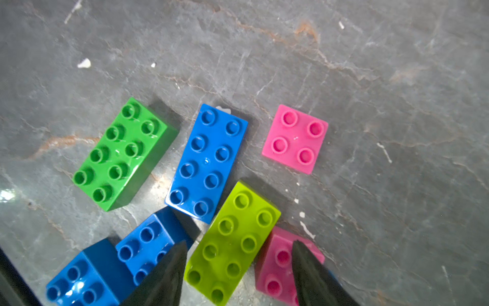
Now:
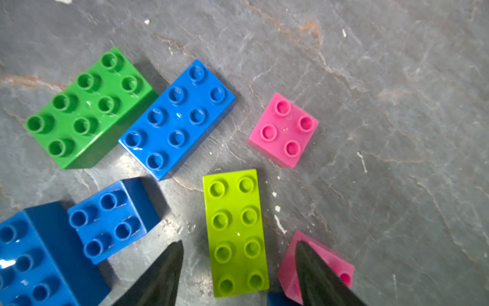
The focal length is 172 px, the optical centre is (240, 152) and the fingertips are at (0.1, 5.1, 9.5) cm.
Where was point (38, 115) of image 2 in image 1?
[81, 170]
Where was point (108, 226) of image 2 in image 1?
[150, 256]
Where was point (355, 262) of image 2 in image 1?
[395, 258]
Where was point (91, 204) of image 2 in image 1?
[133, 238]
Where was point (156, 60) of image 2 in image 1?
[167, 97]
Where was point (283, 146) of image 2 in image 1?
[296, 155]
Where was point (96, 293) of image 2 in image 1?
out of view
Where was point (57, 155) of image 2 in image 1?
[100, 201]
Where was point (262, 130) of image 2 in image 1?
[273, 144]
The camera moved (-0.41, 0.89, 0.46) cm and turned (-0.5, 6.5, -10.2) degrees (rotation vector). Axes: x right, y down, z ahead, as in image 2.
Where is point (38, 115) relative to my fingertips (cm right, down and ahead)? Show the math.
Same point in image 1: (81, 170)
Lens distortion: small, but non-square pixels can throw off triangulation
Depth by eye: about 8.9 cm
Right of the camera = (x - centre x) * depth / focal length = (38 - 240) * 8.9 / 172 = -10.5 cm
Down from the camera = (y - centre y) * depth / focal length = (115 - 152) * 8.9 / 172 = -1.9 cm
Offset = (right, down, depth) - fingertips = (-10.5, -1.9, 8.9) - (0.1, 5.1, 9.5) = (-10.6, -7.0, -0.6) cm
Between the fingers? no
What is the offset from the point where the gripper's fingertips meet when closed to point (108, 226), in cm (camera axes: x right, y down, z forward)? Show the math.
Same point in image 1: (150, 256)
Lens distortion: small, but non-square pixels can throw off triangulation
Depth by eye: about 9.2 cm
Right of the camera: about -7.1 cm
Down from the camera: about 3.7 cm
Offset = (right, down, depth) - fingertips = (-7.1, 3.7, 9.2) - (0.1, 5.1, 9.5) = (-7.2, -1.4, -0.3) cm
Between the fingers? no
